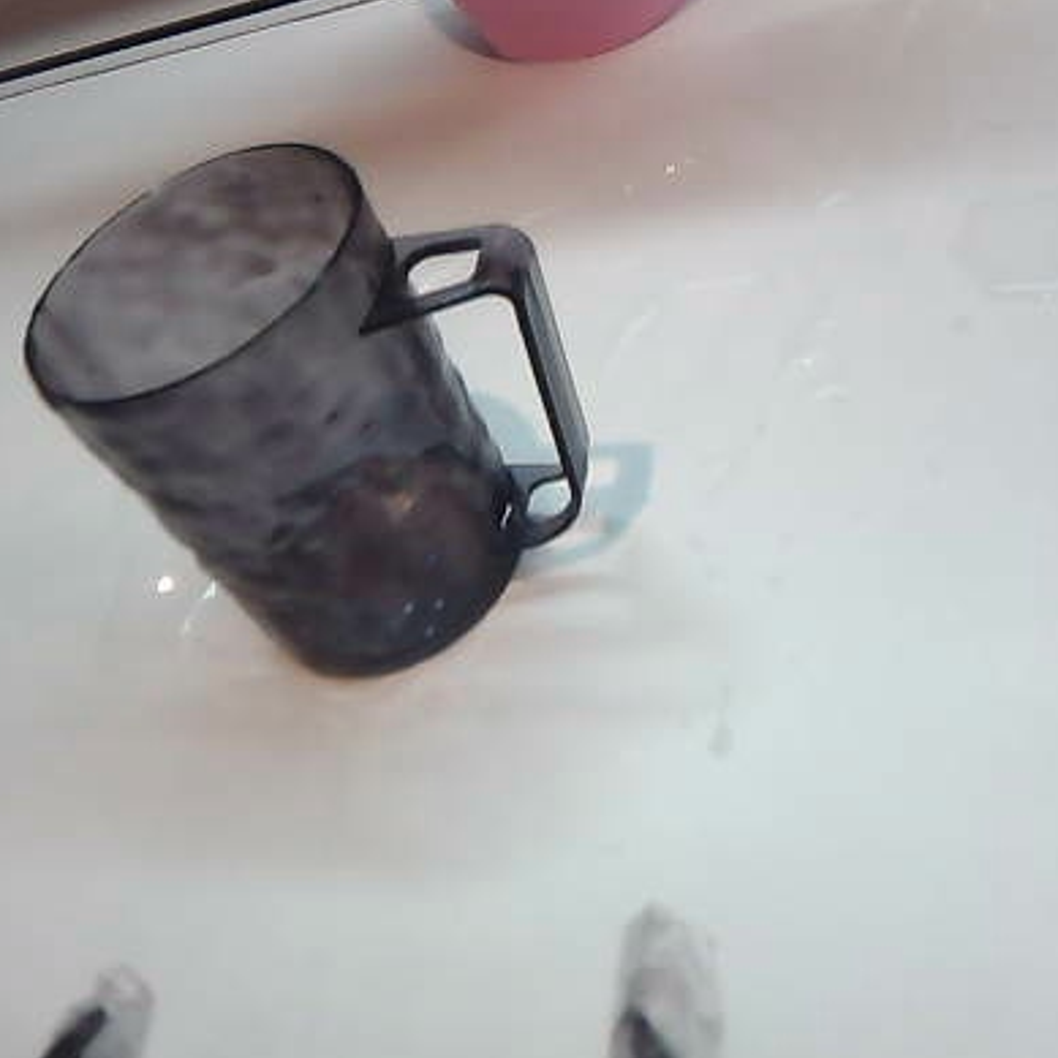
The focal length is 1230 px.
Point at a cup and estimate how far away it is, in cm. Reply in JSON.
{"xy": [265, 420], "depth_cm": 23.5}
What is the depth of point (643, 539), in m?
0.29
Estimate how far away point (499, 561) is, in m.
0.29
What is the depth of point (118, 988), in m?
0.27
